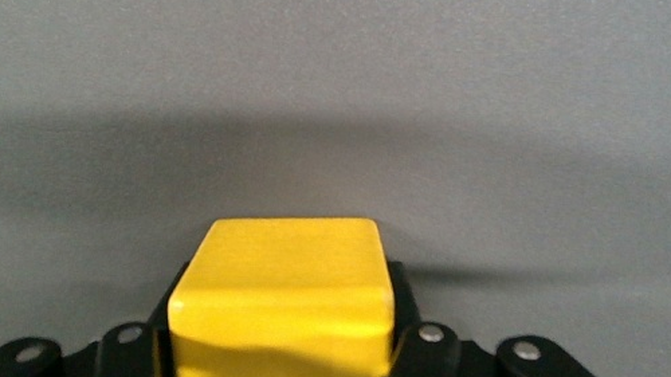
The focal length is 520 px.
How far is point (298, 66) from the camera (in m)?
0.156
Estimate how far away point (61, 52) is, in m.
0.158
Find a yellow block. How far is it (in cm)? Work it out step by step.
Pixel: (281, 307)
Edge pixels: (171, 324), (392, 324)
Apparent span = 392 - 171 = 221 px
Actual span ≈ 4.9 cm
Depth = focal length · actual span / apparent span = 520 · 4.9 / 221 = 11.5 cm
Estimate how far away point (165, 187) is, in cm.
16.3
